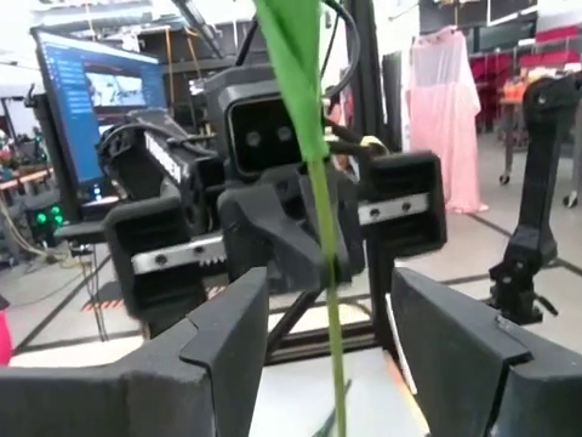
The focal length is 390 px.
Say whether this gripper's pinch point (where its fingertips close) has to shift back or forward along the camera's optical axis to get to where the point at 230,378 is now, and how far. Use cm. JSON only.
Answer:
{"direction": "back", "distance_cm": 3.9}

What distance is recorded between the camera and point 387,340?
653 millimetres

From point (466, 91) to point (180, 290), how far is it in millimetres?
3971

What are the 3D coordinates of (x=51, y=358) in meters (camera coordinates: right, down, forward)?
(-0.469, 0.275, 0.770)

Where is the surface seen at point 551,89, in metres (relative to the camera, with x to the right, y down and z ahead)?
(0.383, -0.190, 0.567)

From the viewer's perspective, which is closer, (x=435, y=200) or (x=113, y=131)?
(x=435, y=200)

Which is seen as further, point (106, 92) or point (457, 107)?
point (457, 107)

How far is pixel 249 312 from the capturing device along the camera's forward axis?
0.081m

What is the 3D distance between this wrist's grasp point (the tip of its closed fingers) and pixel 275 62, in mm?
68

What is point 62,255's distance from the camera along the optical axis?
166.66 inches

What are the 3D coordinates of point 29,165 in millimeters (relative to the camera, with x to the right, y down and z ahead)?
(-3139, -634, 4748)

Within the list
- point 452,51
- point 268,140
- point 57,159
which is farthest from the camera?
point 452,51

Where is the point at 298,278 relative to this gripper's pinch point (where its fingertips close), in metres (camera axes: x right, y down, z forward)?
(-0.009, 0.005, 0.052)

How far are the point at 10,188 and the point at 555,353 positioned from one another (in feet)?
16.988

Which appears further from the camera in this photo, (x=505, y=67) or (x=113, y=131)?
(x=505, y=67)

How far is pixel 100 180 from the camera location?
1198 millimetres

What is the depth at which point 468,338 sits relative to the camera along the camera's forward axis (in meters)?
0.072

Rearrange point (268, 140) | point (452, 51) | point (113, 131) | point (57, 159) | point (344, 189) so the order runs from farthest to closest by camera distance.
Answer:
point (452, 51)
point (57, 159)
point (113, 131)
point (268, 140)
point (344, 189)

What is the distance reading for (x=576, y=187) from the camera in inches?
150.88

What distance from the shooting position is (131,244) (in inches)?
7.99

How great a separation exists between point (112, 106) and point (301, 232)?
51.89 inches

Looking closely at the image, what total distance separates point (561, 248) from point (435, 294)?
3.456 m

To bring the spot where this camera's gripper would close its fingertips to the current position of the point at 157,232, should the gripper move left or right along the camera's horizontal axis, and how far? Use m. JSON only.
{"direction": "left", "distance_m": 0.083}

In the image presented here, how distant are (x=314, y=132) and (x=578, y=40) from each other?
20.656 ft

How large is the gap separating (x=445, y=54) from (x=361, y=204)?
3948mm

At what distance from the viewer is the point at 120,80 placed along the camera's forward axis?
134.5 cm

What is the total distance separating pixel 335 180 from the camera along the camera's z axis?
0.200m
